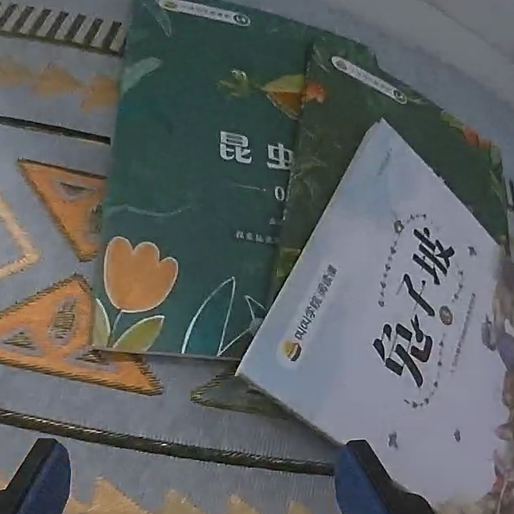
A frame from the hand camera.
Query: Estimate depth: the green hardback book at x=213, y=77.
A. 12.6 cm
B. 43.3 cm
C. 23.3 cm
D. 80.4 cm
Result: C. 23.3 cm
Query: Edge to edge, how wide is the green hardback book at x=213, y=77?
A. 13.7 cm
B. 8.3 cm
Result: B. 8.3 cm
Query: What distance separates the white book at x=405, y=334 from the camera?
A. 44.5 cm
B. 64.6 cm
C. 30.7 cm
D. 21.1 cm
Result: D. 21.1 cm
